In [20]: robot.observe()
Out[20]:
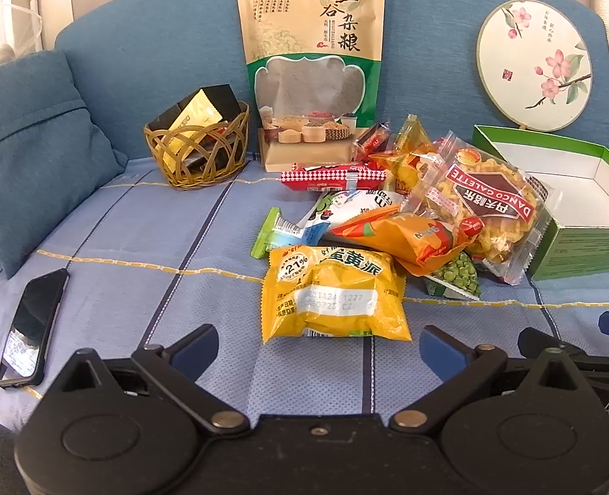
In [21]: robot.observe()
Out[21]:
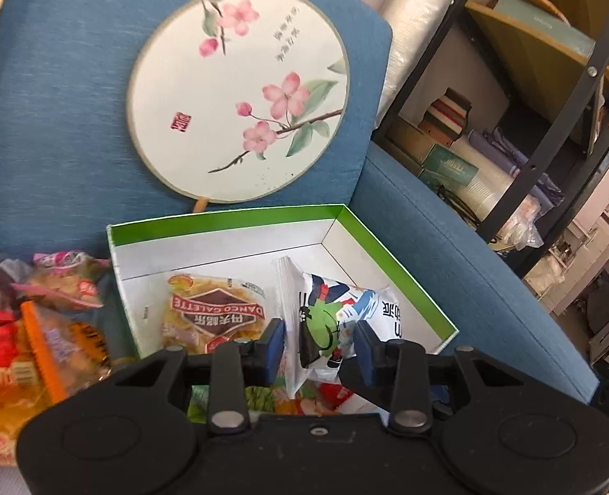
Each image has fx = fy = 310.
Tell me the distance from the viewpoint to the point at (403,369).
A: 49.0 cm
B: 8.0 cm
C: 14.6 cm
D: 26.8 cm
B
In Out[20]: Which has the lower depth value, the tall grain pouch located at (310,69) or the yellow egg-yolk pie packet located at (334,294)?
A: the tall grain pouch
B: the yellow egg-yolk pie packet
B
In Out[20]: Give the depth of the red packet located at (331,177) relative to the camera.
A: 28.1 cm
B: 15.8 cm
A
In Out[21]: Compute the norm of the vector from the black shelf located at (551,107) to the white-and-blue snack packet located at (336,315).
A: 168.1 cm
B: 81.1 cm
B
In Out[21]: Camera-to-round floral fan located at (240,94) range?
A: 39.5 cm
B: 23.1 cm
B
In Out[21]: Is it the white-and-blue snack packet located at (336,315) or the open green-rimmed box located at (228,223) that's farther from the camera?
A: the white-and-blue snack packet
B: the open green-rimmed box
B
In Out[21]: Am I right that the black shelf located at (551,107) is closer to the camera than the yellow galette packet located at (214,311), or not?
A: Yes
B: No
B
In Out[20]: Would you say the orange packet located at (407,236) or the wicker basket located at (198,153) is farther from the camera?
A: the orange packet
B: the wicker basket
B
